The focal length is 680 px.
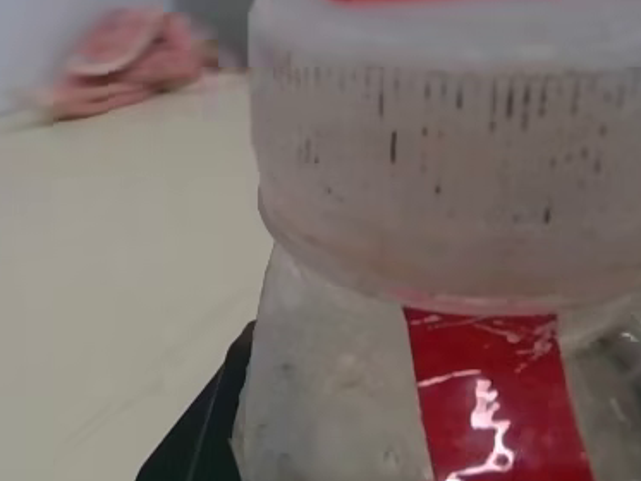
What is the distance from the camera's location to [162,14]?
762 millimetres

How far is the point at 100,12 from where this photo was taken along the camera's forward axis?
2.702 feet

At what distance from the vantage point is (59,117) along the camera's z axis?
28.00 inches

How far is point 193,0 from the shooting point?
892mm

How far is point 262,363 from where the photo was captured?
6.7 cm
